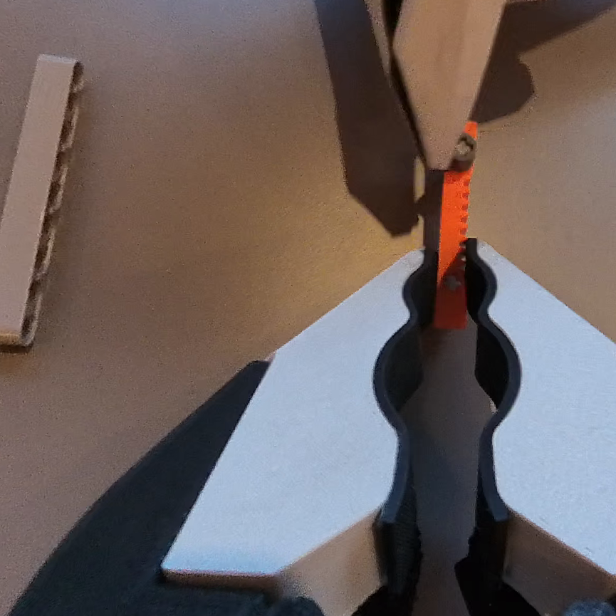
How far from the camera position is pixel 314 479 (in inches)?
3.05

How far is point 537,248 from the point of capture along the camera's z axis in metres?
0.155

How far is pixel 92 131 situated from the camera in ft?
0.534

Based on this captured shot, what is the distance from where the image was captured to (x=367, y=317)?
10.6 centimetres

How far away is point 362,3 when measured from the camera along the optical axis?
173 millimetres

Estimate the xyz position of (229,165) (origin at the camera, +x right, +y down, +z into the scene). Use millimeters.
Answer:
(-18, -37, 161)

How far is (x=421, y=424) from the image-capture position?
0.474 ft

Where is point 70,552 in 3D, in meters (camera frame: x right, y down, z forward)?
(-0.026, 0.029, 0.076)

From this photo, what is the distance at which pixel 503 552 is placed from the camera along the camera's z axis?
68mm

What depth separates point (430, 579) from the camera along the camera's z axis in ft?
0.445

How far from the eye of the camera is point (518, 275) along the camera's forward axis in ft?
0.362
